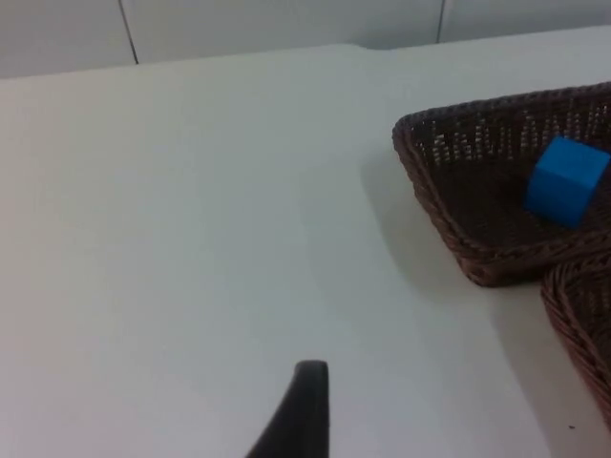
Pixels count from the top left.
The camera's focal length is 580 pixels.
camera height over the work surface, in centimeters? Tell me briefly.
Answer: The camera is at 39.6cm.
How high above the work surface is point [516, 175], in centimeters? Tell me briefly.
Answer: It's 1.5cm up.
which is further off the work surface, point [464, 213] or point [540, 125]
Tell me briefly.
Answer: Point [540, 125] is higher.
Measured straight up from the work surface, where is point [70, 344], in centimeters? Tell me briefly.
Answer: It's 0.0cm up.
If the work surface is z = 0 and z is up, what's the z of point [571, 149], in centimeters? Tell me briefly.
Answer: It's 7.1cm up.
